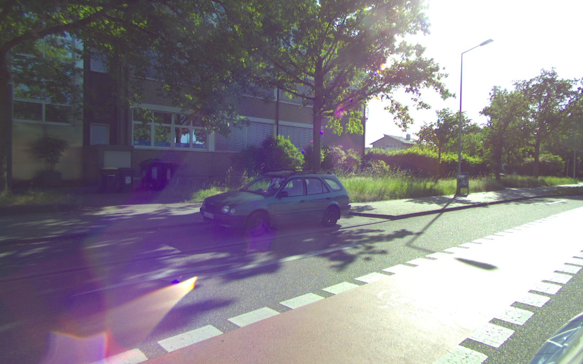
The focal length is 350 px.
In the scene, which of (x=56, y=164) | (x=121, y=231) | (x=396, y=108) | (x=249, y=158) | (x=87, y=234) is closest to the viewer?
(x=87, y=234)

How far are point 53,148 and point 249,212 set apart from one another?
13365mm

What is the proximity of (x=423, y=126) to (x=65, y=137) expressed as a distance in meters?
21.8

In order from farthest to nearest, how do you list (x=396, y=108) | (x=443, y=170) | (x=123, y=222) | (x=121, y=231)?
(x=443, y=170)
(x=396, y=108)
(x=123, y=222)
(x=121, y=231)

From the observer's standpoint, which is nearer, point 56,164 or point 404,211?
point 404,211

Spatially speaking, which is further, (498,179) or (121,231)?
(498,179)

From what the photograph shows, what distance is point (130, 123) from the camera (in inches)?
721

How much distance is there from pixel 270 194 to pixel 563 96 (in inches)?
1706

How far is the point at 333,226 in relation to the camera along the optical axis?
30.4 feet

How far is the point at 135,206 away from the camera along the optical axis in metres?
10.5

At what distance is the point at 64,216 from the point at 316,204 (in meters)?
6.24

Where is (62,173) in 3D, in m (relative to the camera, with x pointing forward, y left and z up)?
(14.37, 9.73, 0.35)

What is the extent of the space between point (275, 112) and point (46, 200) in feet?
57.5

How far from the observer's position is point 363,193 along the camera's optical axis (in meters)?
15.4

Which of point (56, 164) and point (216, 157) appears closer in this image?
point (56, 164)

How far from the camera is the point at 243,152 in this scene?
66.8 feet

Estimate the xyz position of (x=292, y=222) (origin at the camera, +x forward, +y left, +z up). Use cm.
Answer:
(885, -1, -98)

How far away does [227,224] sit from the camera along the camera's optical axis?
24.5 ft

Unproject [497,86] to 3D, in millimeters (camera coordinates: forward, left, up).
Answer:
(33266, -19538, 8803)

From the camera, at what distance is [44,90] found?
1577 centimetres

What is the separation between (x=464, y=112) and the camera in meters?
23.7

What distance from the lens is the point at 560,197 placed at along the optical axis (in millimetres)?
20526

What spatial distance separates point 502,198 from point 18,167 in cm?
2303
